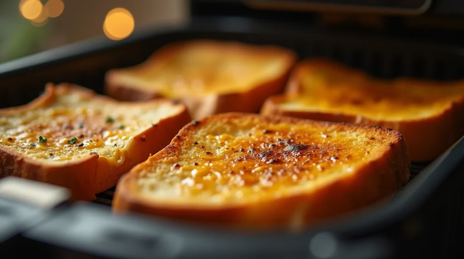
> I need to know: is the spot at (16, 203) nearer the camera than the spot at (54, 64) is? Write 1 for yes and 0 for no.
1
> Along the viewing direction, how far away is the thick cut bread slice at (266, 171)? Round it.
30 centimetres
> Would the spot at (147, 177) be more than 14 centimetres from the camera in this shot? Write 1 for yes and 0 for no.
1
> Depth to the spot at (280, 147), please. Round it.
33 centimetres
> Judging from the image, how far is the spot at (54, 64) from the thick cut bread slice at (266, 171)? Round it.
18 centimetres
